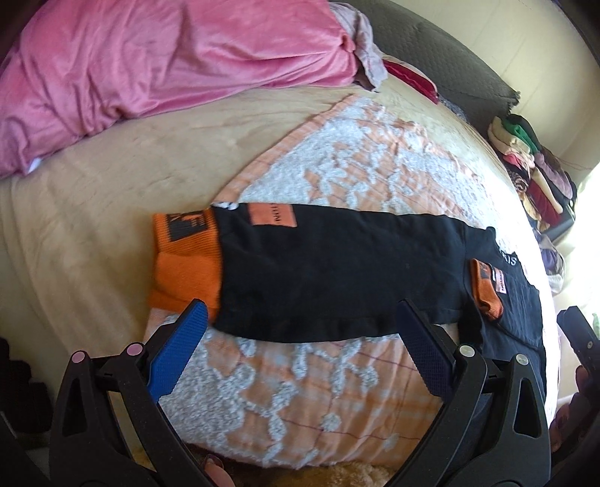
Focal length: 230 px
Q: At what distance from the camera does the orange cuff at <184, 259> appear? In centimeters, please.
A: I'd say 14.2 centimeters.
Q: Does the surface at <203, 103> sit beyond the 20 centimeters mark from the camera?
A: Yes
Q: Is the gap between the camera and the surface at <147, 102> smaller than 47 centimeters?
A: Yes
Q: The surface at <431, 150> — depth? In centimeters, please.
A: Roughly 47.3 centimeters.
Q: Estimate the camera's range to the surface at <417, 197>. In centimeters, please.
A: Its depth is about 31.5 centimeters.
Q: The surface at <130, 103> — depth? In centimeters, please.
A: 20.4 centimeters.
